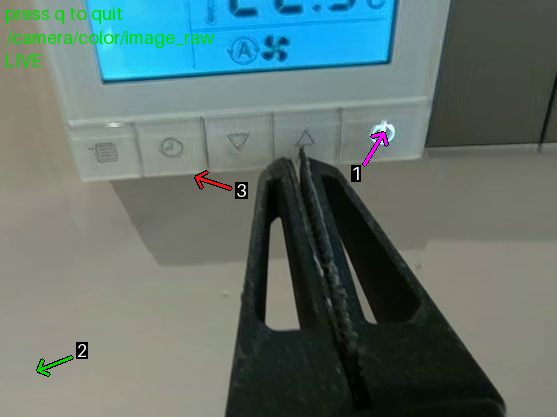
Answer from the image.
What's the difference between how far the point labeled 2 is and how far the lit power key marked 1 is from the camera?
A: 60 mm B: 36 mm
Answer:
A: 60 mm
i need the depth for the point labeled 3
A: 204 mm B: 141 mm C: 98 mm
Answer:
B: 141 mm
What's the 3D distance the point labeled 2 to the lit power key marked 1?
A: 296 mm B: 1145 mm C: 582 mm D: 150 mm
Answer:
D: 150 mm
